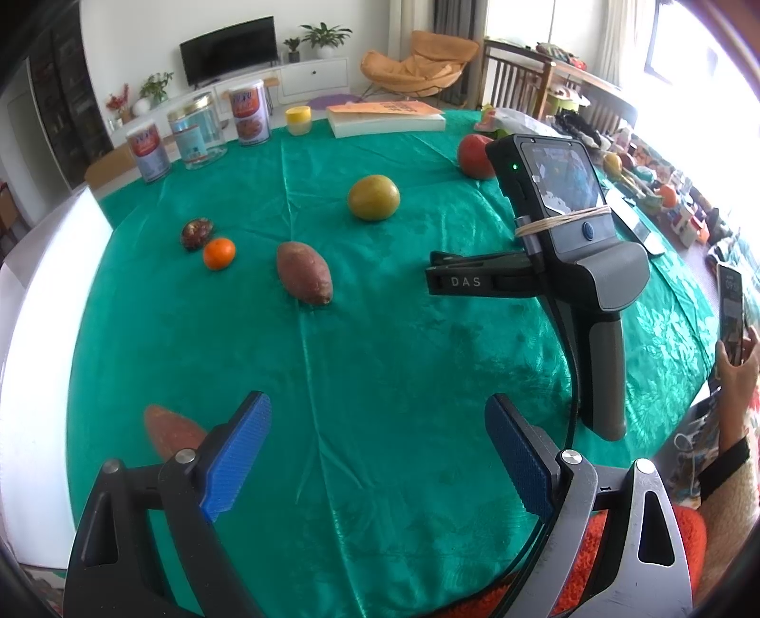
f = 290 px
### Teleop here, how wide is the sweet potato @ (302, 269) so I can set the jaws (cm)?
4.1cm

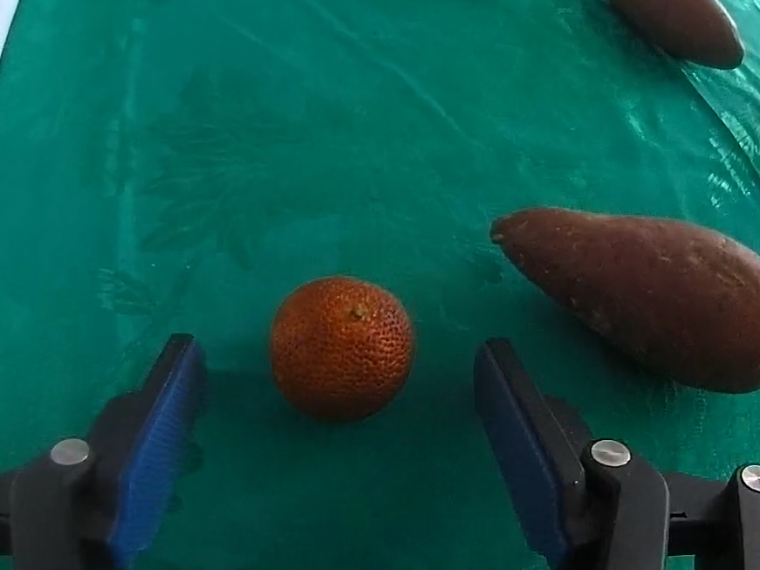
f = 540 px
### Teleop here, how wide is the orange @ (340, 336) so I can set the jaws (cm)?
3.0cm

